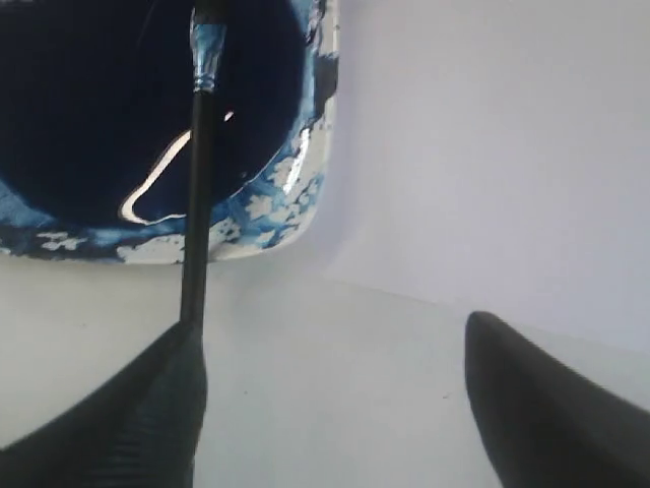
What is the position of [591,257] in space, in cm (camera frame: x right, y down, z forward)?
(14.1, 1.9, 26.7)

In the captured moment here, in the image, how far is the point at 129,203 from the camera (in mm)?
280

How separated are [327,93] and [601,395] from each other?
0.757 ft

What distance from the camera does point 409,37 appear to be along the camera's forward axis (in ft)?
1.03

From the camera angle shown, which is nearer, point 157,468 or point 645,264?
point 157,468

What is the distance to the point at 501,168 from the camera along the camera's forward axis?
0.28 meters

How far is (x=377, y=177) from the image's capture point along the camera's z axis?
0.29 metres

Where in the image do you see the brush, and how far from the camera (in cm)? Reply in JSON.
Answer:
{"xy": [195, 172], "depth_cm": 27.4}

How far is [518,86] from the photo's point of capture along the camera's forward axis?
11.77 inches

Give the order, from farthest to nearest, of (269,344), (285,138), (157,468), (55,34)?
(55,34)
(285,138)
(269,344)
(157,468)

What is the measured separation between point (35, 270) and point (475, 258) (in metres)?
0.24

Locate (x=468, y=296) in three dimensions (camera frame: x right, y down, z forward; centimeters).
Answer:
(7.6, 3.9, 26.4)

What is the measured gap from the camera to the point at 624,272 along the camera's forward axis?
0.26 m

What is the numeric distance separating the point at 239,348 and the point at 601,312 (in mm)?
187

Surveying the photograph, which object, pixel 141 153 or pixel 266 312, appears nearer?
pixel 266 312

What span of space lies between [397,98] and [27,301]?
0.24m

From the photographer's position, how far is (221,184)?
0.28m

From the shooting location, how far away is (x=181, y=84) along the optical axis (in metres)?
0.30
